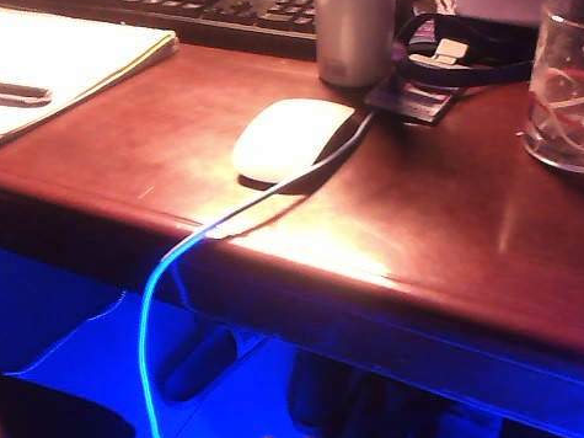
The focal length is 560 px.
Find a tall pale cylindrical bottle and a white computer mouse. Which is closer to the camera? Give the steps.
Tall pale cylindrical bottle: at (355, 1), depth ≈ 42.9 cm
White computer mouse: at (295, 142), depth ≈ 37.0 cm
Compare the depths: 37.0 < 42.9
Answer: white computer mouse
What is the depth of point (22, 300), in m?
1.187
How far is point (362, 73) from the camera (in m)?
0.463
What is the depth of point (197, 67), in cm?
51.2
